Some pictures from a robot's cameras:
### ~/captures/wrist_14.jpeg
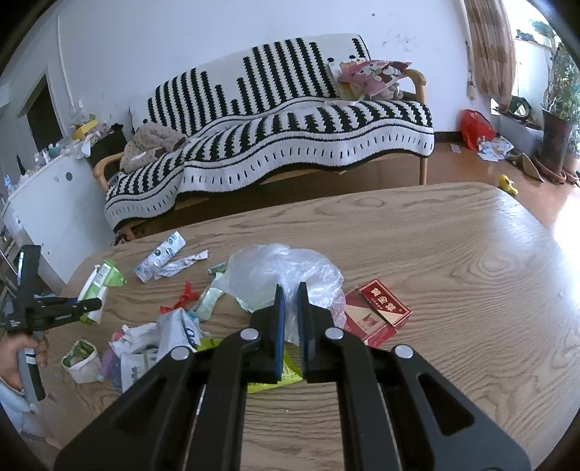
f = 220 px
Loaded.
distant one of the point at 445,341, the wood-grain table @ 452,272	wood-grain table @ 452,272
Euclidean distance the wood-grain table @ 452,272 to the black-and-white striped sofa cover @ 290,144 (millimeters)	703
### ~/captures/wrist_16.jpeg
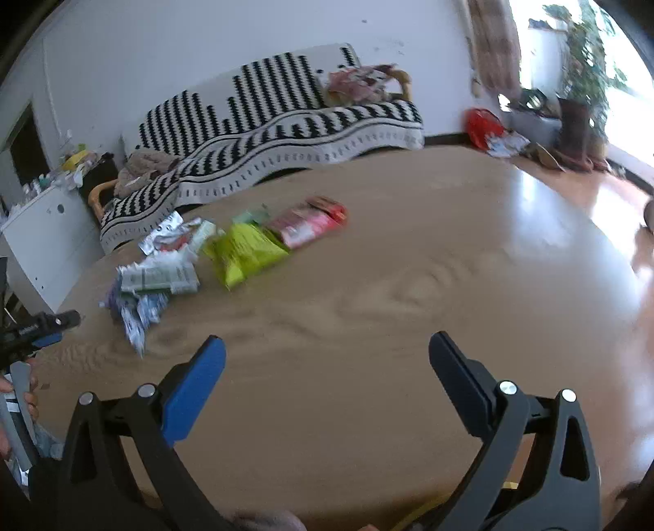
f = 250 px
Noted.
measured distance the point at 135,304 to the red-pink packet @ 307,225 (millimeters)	230
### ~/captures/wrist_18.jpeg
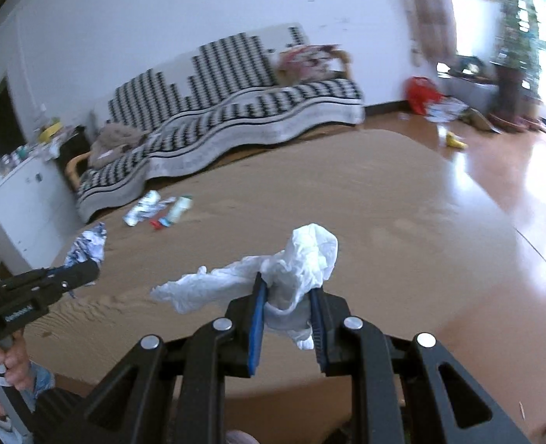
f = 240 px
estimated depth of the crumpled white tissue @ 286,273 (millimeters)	110
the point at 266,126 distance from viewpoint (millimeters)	1024
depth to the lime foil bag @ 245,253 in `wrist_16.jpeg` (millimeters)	253
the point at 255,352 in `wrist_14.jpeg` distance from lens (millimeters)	70
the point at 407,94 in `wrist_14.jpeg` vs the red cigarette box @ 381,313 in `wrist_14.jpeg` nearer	red cigarette box @ 381,313 in `wrist_14.jpeg`
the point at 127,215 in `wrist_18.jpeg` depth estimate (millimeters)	537
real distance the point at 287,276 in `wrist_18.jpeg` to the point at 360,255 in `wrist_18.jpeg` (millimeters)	212
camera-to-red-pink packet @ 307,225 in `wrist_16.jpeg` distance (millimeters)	287
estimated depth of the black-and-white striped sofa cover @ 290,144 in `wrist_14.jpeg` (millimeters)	770
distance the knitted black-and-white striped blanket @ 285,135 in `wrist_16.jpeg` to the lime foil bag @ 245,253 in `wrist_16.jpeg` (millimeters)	803
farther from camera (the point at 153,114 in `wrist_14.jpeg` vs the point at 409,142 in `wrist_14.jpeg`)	point at 153,114 in `wrist_14.jpeg`
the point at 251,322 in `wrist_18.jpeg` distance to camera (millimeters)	79
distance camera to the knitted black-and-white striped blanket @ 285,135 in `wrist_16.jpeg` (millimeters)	873
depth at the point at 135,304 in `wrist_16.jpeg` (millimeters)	230
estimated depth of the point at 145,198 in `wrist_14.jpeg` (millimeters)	826
